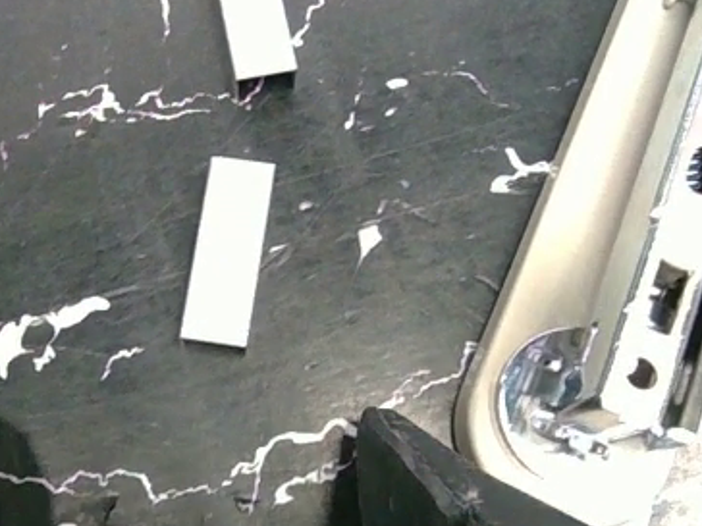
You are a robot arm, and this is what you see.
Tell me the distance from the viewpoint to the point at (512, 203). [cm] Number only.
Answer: 17.3
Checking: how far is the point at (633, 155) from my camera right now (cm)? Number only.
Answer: 16.6
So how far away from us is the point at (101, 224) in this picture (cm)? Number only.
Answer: 16.2
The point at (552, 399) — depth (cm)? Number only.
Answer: 15.1
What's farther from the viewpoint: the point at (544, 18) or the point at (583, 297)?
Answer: point at (544, 18)
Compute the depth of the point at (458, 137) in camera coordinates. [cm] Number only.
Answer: 17.6
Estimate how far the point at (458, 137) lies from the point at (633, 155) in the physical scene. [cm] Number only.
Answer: 3.2
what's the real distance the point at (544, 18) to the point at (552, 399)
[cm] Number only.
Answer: 8.3
